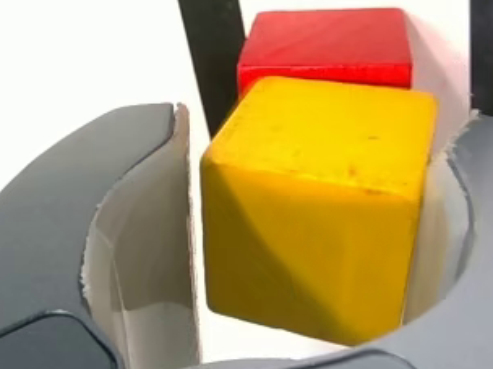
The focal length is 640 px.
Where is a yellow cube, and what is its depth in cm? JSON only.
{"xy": [308, 209], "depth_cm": 11.0}
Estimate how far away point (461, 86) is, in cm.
18.0
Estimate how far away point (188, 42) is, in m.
0.192
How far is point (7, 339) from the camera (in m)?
0.072
